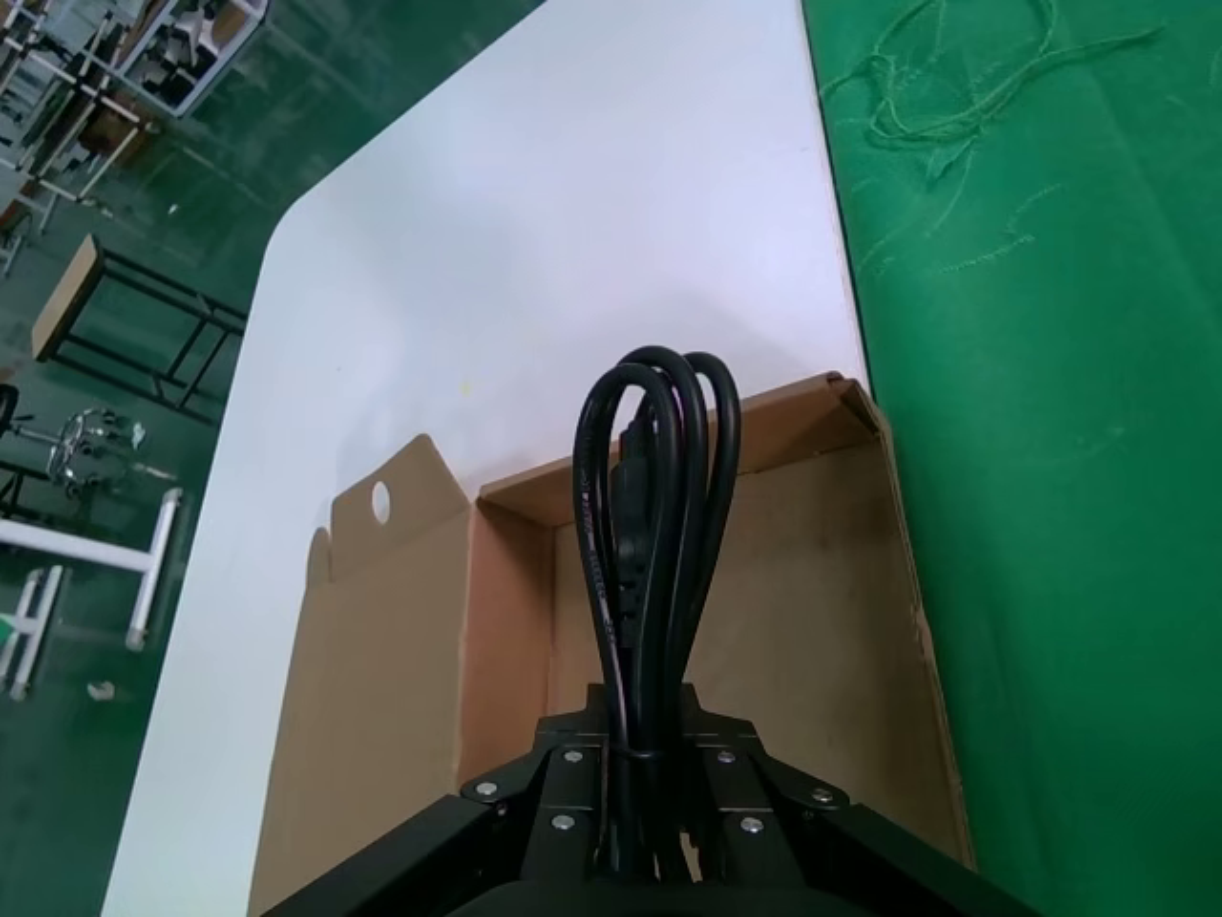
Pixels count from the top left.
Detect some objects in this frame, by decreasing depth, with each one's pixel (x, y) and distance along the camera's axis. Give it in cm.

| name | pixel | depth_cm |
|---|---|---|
| green string | [886, 125] | 33.9 |
| open cardboard box | [436, 629] | 32.2 |

